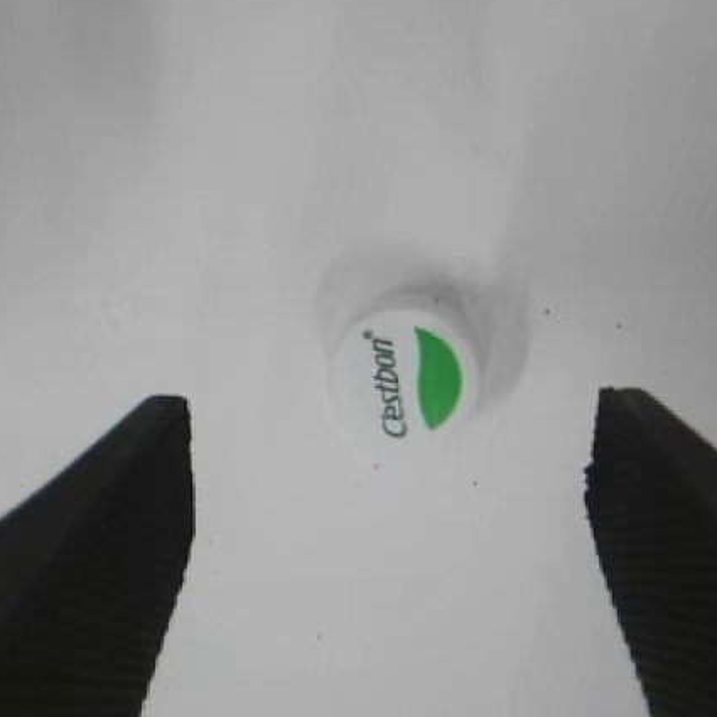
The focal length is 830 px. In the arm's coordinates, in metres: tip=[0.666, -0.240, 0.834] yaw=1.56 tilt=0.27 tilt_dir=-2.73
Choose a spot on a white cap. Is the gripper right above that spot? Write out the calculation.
White cap: at (404, 366)
Where the gripper would land: (415, 364)
Gap right in the image ~ -0.003 m
Gap up in the image ~ -0.001 m
Image right, in the arm's axes = (cos(yaw), sin(yaw)) = (cos(1.56), sin(1.56)) = (0.011, 1.000)
Image up, in the arm's axes = (-sin(yaw), cos(yaw)) = (-1.000, 0.011)
Move = gap right * image right + gap up * image up = -0.003 * (0.011, 1.000) + (-0.001) * (-1.000, 0.011) = (0.001, -0.003) m
Target = tip + move = (0.666, -0.240) + (0.001, -0.003) = (0.667, -0.243) m
Length of the move = sqrt(0.001**2 + (-0.003)**2) = 0.003 m
Lined up (within 0.02 m)? 0.003 < 0.02, so yes
